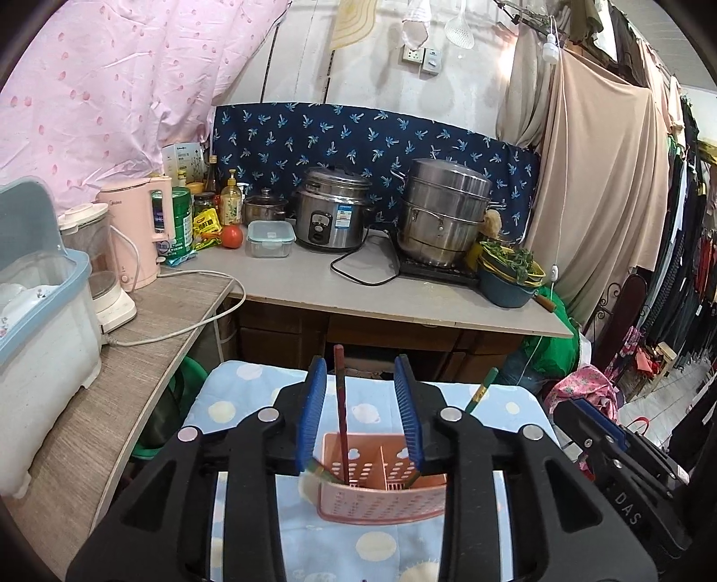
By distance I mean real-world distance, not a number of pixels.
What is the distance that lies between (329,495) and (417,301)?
0.584m

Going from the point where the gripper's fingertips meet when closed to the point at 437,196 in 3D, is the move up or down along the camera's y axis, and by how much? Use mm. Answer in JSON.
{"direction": "up", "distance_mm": 310}

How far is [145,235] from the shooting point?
0.482 m

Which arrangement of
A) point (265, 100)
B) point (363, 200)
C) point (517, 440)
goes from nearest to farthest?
point (517, 440)
point (363, 200)
point (265, 100)

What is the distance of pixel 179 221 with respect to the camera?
24.33 inches

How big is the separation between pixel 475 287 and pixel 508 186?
51.8 cm

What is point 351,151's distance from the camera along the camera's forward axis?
39.55 inches

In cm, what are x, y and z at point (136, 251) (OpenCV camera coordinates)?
(-42.7, -7.4, 39.8)

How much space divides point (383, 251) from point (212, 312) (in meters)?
0.676

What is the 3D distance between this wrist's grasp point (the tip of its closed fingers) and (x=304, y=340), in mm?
759

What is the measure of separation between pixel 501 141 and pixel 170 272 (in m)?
1.408

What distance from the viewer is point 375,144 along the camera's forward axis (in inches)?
38.90

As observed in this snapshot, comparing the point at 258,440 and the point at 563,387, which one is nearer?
the point at 258,440

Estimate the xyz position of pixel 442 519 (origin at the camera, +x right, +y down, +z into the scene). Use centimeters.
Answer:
(11.5, 31.6, 26.9)

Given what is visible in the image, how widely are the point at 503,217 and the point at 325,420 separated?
1.067 meters

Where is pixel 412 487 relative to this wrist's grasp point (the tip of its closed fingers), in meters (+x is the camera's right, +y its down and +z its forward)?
(0.071, 0.231, 0.167)

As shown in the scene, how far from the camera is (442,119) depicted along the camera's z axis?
3.383 ft

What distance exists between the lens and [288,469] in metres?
0.065

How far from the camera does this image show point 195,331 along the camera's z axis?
43.7 cm

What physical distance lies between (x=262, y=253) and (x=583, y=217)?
1358 mm

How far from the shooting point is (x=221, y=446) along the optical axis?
67mm

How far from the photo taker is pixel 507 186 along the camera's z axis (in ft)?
3.313

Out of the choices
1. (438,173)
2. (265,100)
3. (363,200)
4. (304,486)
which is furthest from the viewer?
(265,100)

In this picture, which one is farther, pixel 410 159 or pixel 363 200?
pixel 410 159

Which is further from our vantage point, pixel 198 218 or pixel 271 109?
pixel 271 109

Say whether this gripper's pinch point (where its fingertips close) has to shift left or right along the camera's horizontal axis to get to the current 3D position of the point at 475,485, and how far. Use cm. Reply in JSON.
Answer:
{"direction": "right", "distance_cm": 2.8}

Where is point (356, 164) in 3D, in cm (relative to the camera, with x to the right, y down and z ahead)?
(-1.3, -51.0, 103.2)
